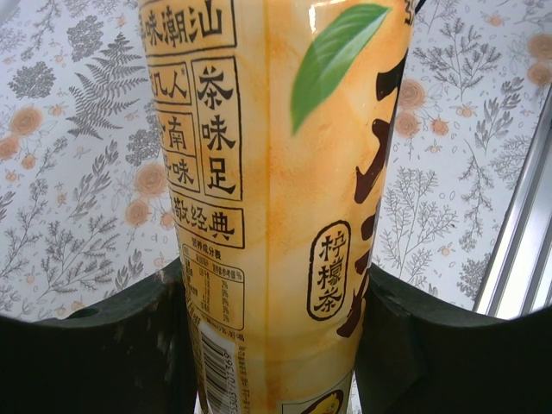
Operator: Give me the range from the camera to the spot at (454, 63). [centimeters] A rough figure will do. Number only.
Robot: 42
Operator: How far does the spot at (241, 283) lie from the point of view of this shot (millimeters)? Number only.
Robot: 72
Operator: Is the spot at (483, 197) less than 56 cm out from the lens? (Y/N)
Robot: Y.
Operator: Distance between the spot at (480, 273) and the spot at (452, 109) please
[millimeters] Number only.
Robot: 194
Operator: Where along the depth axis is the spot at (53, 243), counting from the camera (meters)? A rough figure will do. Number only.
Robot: 0.39
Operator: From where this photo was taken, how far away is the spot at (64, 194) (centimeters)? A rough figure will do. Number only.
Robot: 40
